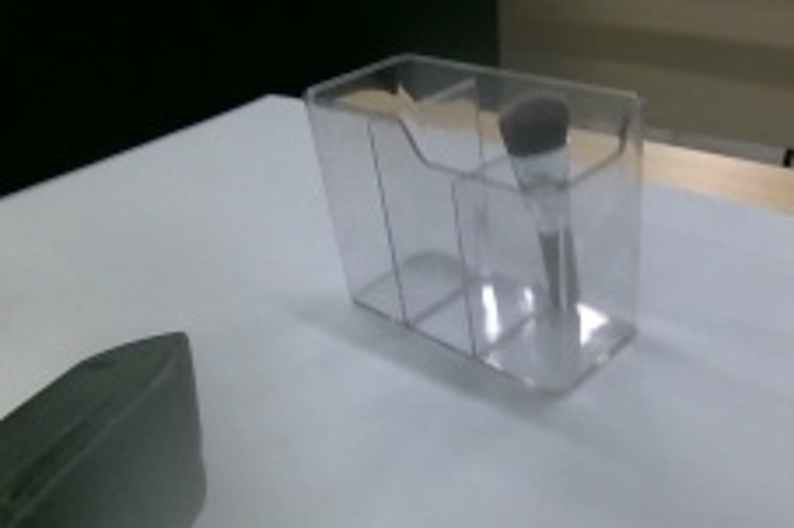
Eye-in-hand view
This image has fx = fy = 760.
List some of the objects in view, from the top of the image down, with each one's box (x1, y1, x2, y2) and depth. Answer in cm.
clear plastic organizer: [304, 56, 644, 392], 25.9 cm
makeup brush: [500, 91, 577, 311], 21.8 cm

